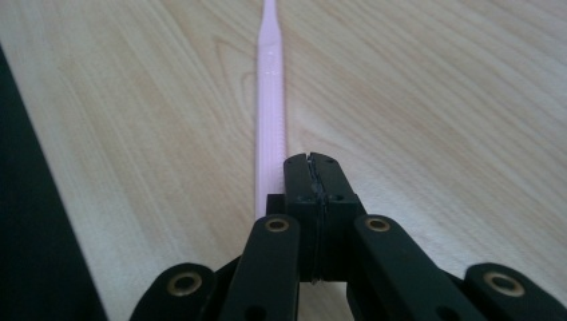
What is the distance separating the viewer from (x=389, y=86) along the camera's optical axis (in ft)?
0.437

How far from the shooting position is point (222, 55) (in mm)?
150

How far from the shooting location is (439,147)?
12.0 centimetres

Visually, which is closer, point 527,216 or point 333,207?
point 333,207

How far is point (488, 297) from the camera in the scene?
5.1 cm

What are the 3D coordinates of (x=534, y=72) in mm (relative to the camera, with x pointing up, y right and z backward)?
(39, 112, -129)

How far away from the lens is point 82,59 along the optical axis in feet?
0.519

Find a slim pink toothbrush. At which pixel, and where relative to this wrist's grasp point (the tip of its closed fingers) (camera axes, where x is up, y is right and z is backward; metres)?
(269, 100), offset (0.034, -0.015, -0.022)

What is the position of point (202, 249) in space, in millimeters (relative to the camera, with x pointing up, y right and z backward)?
(-35, -31, -112)

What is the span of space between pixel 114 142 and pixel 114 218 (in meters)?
0.037

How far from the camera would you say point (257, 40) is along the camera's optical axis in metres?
0.151

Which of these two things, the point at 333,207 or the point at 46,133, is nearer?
the point at 333,207

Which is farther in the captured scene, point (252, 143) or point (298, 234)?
point (252, 143)

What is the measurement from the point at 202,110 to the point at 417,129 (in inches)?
3.82

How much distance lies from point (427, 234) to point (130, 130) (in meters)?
0.136

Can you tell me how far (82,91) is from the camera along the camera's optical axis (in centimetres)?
14.9

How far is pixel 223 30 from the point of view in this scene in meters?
0.157

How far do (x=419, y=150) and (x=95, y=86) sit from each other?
0.160 meters
